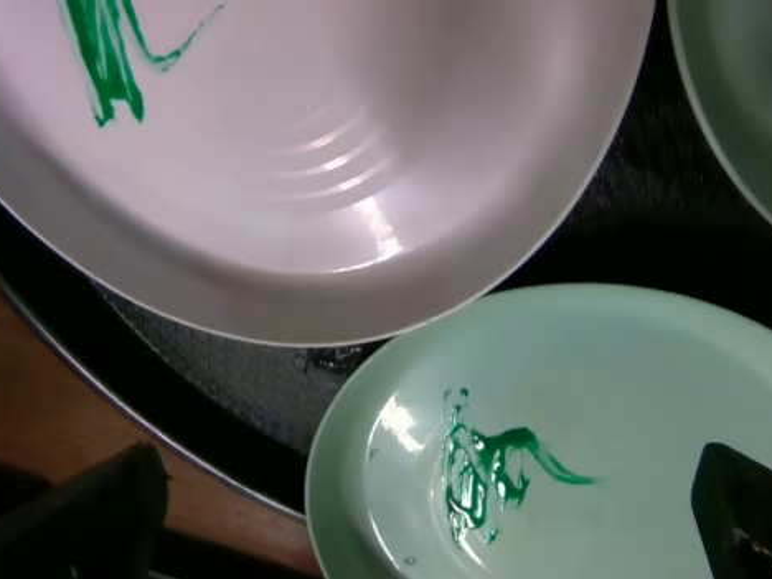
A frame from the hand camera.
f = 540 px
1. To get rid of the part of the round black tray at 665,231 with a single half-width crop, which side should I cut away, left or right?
Right.
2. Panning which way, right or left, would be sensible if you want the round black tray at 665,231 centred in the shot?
Right.
